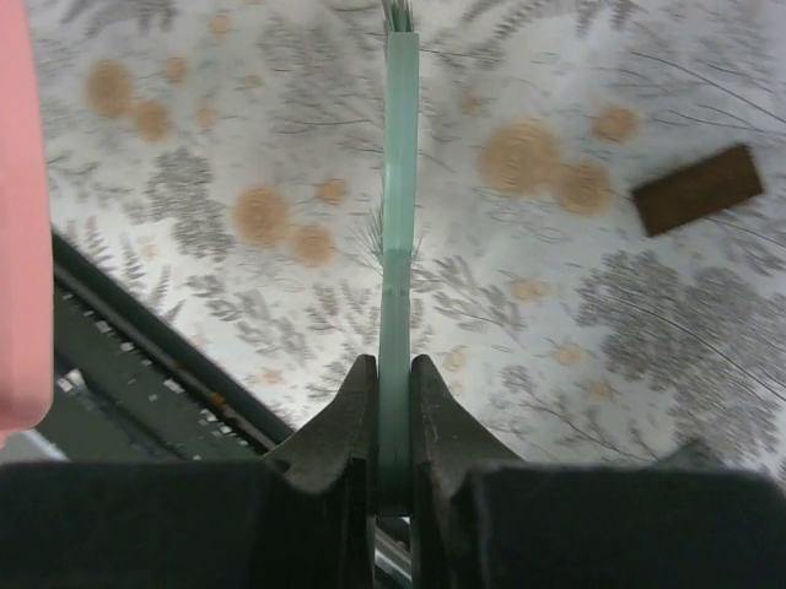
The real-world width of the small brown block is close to 2.7cm.
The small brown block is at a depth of 27.7cm.
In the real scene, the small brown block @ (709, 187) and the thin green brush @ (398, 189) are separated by 20.6cm, point to point.
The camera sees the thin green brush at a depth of 15.4cm.
